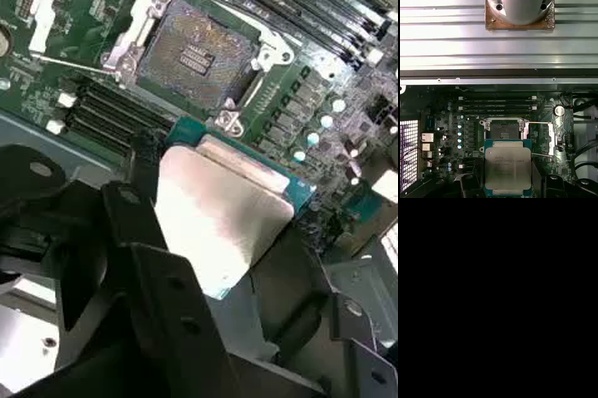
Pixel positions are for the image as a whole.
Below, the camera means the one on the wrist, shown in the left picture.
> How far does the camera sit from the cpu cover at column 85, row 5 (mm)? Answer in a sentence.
Its depth is about 296 mm.
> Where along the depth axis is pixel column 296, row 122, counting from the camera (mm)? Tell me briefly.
Around 335 mm.
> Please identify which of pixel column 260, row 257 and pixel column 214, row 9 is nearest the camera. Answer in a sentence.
The nearer one is pixel column 260, row 257.
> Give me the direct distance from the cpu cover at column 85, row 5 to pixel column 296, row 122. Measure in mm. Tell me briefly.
Around 150 mm.
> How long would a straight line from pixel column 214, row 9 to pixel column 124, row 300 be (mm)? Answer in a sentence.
I get 247 mm.
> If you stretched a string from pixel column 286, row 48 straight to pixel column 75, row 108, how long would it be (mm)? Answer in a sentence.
That's roughly 136 mm.
